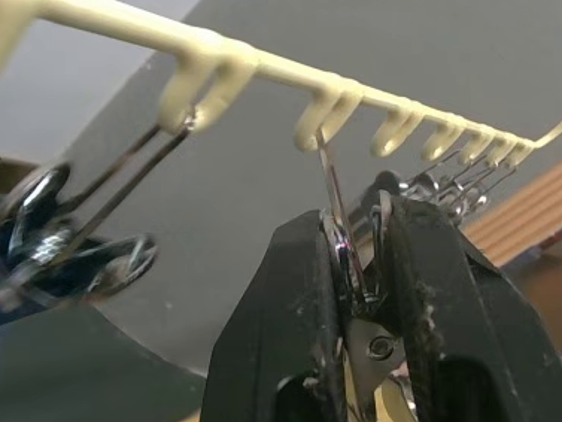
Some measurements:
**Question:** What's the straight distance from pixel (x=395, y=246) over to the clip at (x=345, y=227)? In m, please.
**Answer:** 0.017 meters

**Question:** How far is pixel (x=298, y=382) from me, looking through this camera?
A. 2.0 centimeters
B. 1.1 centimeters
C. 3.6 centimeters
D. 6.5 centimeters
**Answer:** D

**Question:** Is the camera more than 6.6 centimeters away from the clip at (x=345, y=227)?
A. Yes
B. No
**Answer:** A

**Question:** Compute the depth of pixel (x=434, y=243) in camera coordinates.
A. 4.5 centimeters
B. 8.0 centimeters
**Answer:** B

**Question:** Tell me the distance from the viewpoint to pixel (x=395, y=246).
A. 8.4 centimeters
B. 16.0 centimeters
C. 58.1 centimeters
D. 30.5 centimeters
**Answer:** A

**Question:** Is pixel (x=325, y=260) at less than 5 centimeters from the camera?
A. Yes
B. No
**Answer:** B

